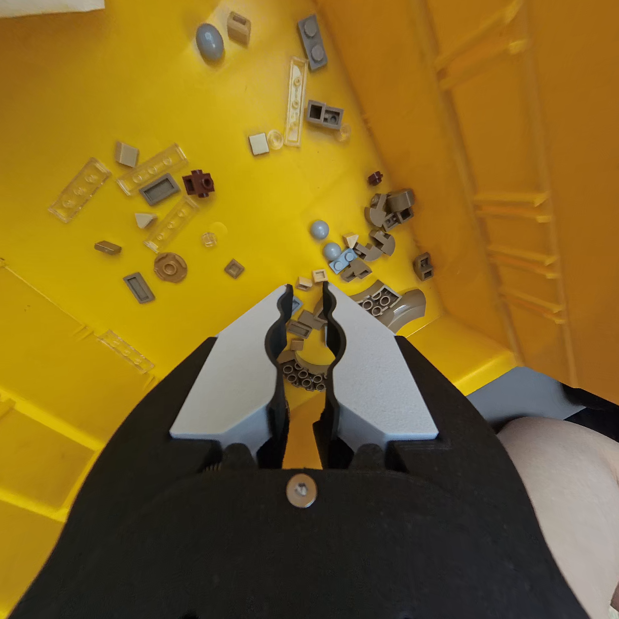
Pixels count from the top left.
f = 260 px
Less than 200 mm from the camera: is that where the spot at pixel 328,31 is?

Yes.

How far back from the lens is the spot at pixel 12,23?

The depth is 93 mm.

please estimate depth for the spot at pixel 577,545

About 179 mm.

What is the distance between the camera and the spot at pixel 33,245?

About 123 mm.

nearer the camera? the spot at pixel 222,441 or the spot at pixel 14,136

I'd say the spot at pixel 222,441.

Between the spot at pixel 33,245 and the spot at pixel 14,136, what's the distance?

approx 45 mm

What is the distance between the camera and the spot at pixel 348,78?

117 mm.

